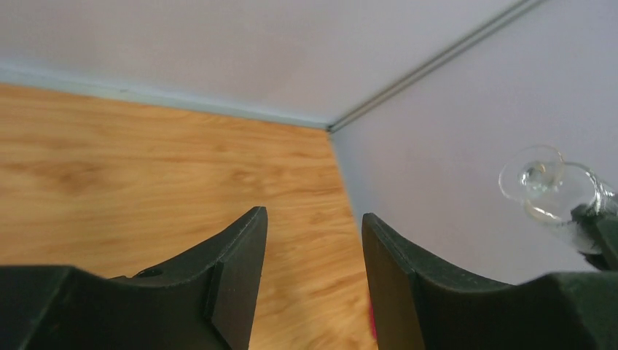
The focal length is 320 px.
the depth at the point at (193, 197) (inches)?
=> About 23.8 in.
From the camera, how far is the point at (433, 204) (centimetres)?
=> About 84.4 cm.
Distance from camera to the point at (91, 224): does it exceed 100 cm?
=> Nope.
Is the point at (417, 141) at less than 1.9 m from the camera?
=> Yep.
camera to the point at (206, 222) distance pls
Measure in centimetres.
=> The depth is 60.5 cm.
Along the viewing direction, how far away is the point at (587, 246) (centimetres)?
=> It's 29.9 cm away.
